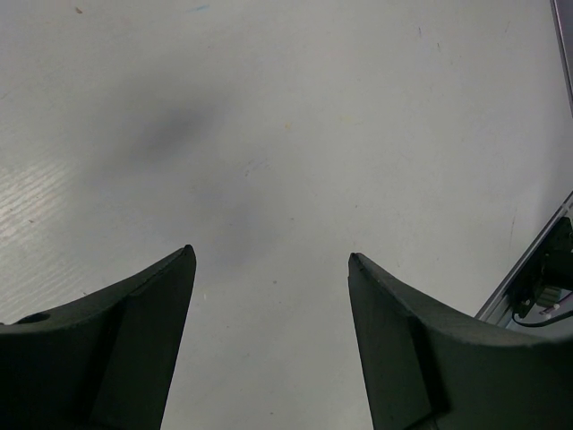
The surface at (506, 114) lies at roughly 51 centimetres from the camera.
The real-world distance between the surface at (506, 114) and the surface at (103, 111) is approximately 53 centimetres.
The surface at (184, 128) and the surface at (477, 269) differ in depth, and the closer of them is the surface at (184, 128).
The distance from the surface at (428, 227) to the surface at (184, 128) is 33 centimetres.
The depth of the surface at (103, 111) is 26 centimetres.
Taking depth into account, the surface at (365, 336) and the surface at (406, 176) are 34 centimetres apart.
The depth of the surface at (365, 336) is 12 centimetres.
